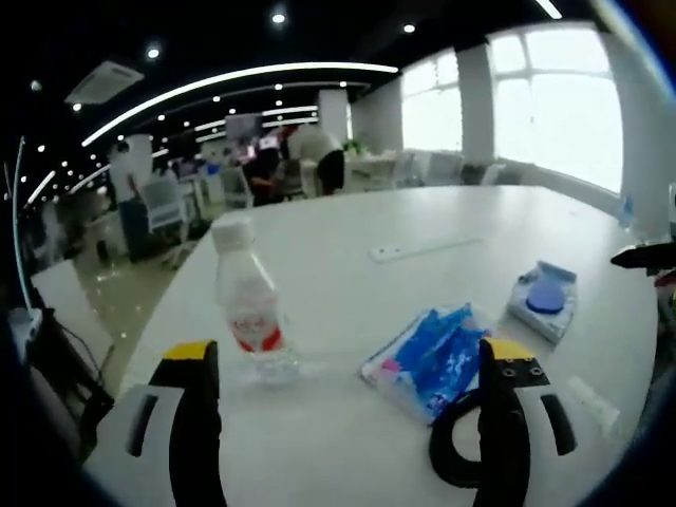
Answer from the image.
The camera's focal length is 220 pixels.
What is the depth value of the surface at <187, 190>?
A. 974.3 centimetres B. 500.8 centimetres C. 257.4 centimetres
C.
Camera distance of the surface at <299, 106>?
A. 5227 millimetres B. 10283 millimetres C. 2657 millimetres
A.
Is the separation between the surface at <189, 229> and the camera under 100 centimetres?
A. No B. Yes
A.
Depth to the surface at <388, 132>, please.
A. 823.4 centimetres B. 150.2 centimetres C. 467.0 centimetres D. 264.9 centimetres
C.
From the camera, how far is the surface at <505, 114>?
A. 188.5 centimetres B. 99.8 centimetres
A.
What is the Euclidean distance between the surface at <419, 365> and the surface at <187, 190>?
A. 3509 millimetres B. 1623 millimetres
A.
